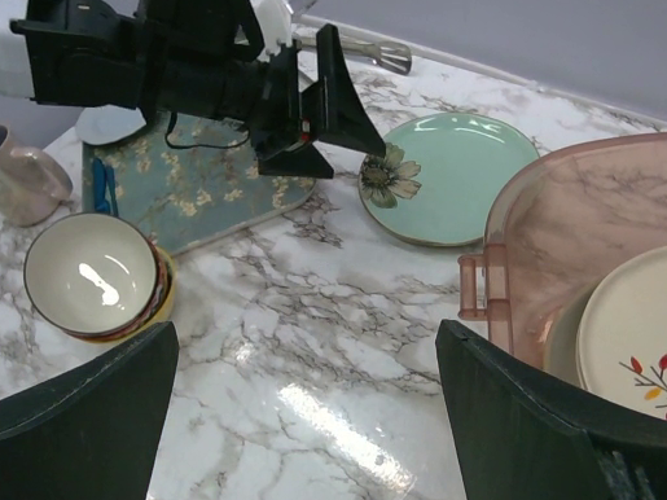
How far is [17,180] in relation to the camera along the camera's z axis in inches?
25.40

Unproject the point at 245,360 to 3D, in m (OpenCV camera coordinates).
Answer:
(-0.088, 0.111, 0.504)

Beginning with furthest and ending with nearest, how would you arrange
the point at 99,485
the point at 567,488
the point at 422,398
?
the point at 422,398 → the point at 99,485 → the point at 567,488

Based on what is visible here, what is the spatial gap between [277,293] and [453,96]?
1.167 ft

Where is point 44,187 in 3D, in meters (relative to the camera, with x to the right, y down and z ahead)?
(-0.387, -0.084, 0.673)

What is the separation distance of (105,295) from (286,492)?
0.240 metres

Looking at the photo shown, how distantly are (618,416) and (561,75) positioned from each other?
0.659 m

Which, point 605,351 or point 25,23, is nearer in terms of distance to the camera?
point 25,23

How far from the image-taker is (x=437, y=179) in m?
0.586

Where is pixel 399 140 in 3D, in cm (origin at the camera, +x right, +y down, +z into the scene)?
(8.0, -13.3, 62.6)

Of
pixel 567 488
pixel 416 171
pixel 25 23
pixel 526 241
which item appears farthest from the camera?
pixel 416 171

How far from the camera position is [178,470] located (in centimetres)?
45.0

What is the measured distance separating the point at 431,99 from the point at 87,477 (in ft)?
2.169

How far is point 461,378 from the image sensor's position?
0.121m

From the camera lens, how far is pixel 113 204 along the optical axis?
68.1 cm

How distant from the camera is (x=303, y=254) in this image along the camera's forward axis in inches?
22.39

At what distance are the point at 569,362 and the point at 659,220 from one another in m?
0.215

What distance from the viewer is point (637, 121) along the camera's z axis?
0.586 m

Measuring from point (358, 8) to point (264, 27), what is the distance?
0.413m

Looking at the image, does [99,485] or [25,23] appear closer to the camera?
[99,485]

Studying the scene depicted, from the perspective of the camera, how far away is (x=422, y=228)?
547mm

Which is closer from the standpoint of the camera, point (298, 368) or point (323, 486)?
point (323, 486)

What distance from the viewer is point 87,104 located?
1.240 feet
